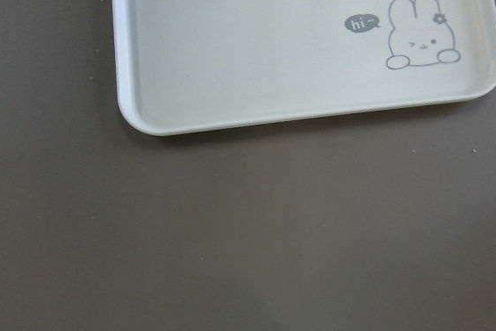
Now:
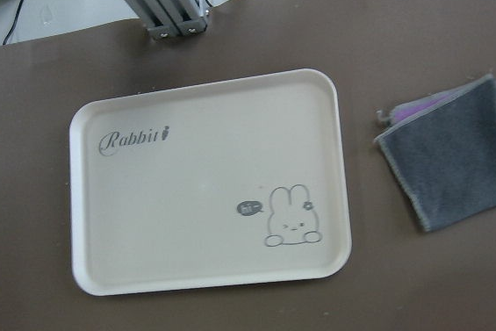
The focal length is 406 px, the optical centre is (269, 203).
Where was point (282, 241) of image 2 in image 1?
[408, 63]
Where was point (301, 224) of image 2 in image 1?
[432, 41]
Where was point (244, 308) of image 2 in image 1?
[360, 148]
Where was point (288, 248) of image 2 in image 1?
[417, 70]
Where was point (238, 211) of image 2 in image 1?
[347, 27]
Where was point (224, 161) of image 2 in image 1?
out of view
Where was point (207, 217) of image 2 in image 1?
[306, 35]
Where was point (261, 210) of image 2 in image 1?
[377, 25]
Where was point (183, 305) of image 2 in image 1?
[274, 149]
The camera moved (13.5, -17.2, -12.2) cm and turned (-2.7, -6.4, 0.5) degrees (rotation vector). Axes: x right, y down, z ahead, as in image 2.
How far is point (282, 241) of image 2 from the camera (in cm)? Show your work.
In image 1: (408, 63)
Lens distortion: small
Without the rotation = (408, 63) rotated by (2.7, 6.4, -0.5) degrees = (463, 33)
Parallax in y = 33 - 241 = -208 px
Pixels from centre = 33 - 203 = -170 px
Depth = (focal length × move down - pixels from centre × move ahead) / parallax = (406 × (-17.2) - (-170) × (-12.2)) / (-208) = (-6983.2 - 2074) / (-208) = -9057.2 / (-208) = 43.5 cm
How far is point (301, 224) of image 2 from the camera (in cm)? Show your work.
In image 1: (432, 41)
Lens distortion: small
Without the rotation = (432, 41) rotated by (2.7, 6.4, -0.5) degrees = (490, 7)
Parallax in y = 7 - 224 = -217 px
Pixels from centre = 7 - 203 = -196 px
Depth = (focal length × move down - pixels from centre × move ahead) / parallax = (406 × (-17.2) - (-196) × (-12.2)) / (-217) = (-6983.2 - 2391.2) / (-217) = -9374.4 / (-217) = 43.2 cm
